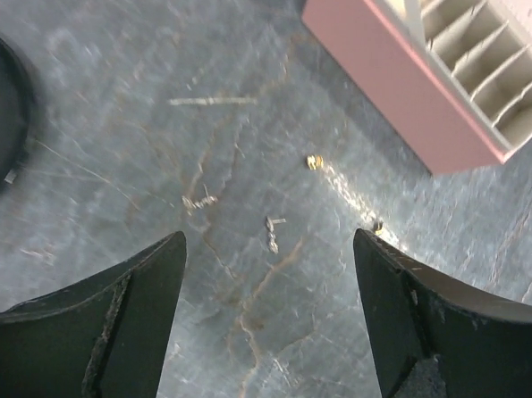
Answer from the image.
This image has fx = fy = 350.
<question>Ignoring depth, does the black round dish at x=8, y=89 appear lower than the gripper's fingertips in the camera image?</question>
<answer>no</answer>
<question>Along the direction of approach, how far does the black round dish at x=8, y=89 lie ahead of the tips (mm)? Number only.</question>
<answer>137</answer>
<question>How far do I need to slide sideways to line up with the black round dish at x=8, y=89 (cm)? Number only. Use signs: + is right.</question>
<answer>-18.7</answer>
